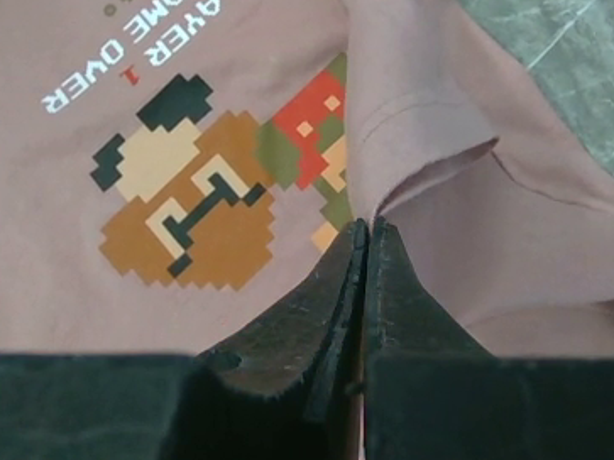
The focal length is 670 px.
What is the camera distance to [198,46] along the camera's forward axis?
0.379 m

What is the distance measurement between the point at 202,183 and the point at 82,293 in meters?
0.088

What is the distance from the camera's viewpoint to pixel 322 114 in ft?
1.183

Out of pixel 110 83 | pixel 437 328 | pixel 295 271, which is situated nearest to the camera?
pixel 437 328

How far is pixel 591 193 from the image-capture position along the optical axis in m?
0.321

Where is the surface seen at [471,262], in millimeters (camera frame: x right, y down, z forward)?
(79, 16, 317)

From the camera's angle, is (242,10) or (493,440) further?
(242,10)

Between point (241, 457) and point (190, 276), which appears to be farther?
point (190, 276)

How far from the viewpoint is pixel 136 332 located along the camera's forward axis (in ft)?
1.228

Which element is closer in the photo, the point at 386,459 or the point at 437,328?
the point at 386,459

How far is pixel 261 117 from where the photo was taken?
36.7cm

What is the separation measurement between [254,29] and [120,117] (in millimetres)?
90

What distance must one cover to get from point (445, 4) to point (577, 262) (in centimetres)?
15.5

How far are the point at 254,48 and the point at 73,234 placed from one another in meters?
0.143

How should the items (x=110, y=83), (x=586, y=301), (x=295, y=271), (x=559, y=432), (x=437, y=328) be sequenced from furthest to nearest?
(x=110, y=83), (x=295, y=271), (x=586, y=301), (x=437, y=328), (x=559, y=432)

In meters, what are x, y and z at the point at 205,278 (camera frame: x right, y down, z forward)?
(-0.053, 0.025, 0.368)

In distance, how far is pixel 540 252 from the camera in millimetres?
318

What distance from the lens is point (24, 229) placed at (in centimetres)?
39.4

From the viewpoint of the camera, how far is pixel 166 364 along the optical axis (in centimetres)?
3.6

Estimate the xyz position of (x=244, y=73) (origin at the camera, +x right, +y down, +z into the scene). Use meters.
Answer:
(-0.035, -0.087, 0.371)

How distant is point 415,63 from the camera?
0.707 ft

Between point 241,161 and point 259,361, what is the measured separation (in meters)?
0.296

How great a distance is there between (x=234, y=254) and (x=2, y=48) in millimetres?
188
